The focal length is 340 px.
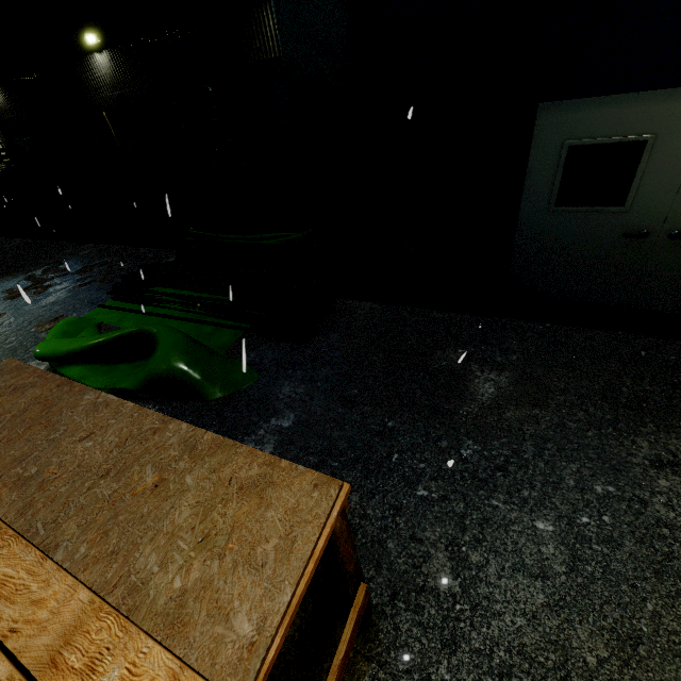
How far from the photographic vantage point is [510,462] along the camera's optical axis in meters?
3.26

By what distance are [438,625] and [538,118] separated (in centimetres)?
496

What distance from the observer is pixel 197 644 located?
1.10m

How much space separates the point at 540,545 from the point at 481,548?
45 centimetres

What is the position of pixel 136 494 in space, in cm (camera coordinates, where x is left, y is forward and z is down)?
(93, 156, 70)

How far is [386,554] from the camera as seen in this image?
2789mm

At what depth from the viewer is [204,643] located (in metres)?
1.10

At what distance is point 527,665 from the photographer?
2182 millimetres

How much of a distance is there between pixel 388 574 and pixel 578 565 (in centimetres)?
142

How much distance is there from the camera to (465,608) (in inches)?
96.5

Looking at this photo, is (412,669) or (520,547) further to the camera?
(520,547)

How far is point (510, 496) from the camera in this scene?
3.02 m

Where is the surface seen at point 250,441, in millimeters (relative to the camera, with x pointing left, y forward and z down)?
(1029, 3896, 1151)

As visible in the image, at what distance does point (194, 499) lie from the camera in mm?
1499

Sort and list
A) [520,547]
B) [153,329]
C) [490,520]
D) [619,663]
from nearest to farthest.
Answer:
[619,663]
[520,547]
[490,520]
[153,329]

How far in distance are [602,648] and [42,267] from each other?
1348 centimetres

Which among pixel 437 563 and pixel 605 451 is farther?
pixel 605 451

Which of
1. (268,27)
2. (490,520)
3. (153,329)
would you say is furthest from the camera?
(268,27)

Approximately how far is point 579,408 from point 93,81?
2100 centimetres

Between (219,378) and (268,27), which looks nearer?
(219,378)

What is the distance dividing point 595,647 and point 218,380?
4270 millimetres

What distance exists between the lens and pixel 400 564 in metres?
2.72

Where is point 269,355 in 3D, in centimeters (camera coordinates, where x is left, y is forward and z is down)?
(106, 509, 23)
